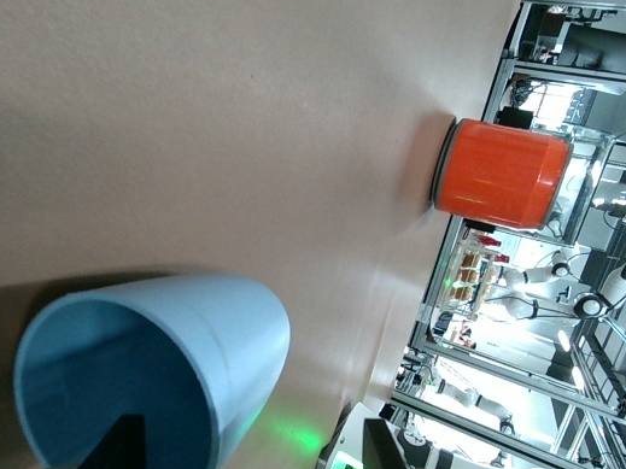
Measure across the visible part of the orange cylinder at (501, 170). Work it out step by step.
Physical size ≈ 17.5 cm
Edges: (490, 221), (511, 127)
Apparent size = sqrt((511 - 490)^2 + (221 - 127)^2) = 96 px
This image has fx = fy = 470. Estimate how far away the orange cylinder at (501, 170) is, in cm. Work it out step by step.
Depth = focal length * physical size / apparent size = 470 * 17.5 / 96 = 85.7 cm
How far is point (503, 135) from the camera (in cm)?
84.9
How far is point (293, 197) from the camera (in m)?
0.325
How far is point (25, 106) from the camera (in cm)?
13.3
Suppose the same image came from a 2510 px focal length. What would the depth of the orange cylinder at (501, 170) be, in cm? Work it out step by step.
Depth = focal length * physical size / apparent size = 2510 * 17.5 / 96 = 457.6 cm
